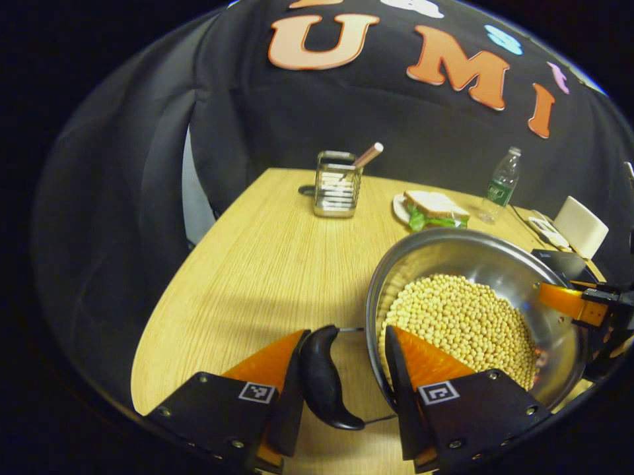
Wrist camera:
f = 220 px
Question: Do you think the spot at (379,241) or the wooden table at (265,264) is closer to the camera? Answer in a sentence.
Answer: Between the spot at (379,241) and the wooden table at (265,264), the lens is nearest to the wooden table at (265,264).

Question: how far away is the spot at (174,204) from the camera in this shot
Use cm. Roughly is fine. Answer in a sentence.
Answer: The depth of the spot at (174,204) is 52 centimetres.

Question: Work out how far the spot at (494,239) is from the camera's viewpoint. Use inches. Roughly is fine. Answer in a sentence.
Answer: The spot at (494,239) sits 8 inches from the camera.

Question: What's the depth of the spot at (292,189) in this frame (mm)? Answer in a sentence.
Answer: The distance between the lens and the spot at (292,189) is 420 millimetres.

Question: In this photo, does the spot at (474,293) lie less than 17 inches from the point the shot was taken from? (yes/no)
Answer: yes

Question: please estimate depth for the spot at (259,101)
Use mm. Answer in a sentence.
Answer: Looking through the camera, the spot at (259,101) is about 516 millimetres away.

